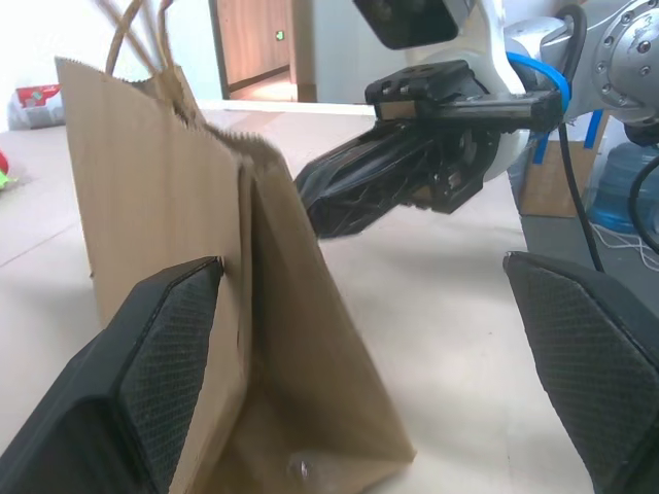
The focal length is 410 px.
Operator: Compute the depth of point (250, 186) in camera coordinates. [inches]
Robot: Close to 3.5 inches.
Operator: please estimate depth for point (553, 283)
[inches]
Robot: Maybe 3.2 inches.
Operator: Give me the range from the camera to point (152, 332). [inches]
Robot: The depth is 2.5 inches.
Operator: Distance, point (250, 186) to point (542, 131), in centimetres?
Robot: approx 11.7 centimetres
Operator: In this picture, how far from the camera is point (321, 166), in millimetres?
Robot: About 155 millimetres.
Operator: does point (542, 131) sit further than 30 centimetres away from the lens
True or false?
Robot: False
